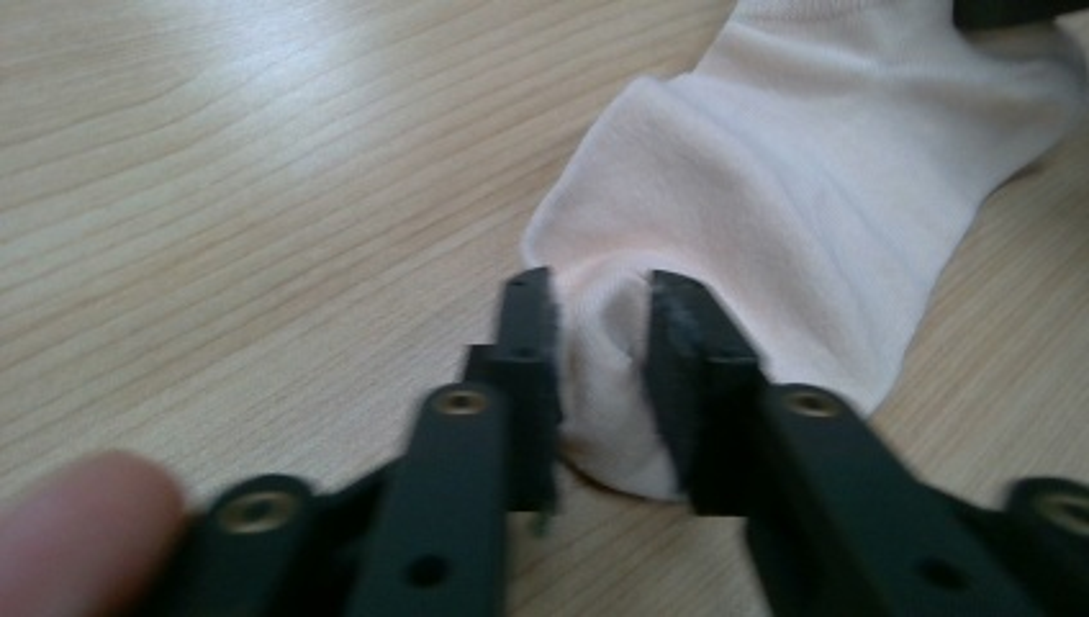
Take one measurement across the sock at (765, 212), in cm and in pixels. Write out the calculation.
Real size ≈ 8.4 cm
Edge pixels: (610, 105), (917, 317)
Size in pixels = √((917 − 610)² + (317 − 105)²) = 373 px
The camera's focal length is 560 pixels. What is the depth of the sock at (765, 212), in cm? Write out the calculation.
Distance = focal length × real size ÷ size in pixels = 560 × 8.4 ÷ 373 = 12.6 cm
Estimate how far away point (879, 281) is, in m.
0.119
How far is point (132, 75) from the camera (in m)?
0.136
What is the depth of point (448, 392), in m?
0.074
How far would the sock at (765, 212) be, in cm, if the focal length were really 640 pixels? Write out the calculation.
Distance = focal length × real size ÷ size in pixels = 640 × 8.4 ÷ 373 = 14.4 cm
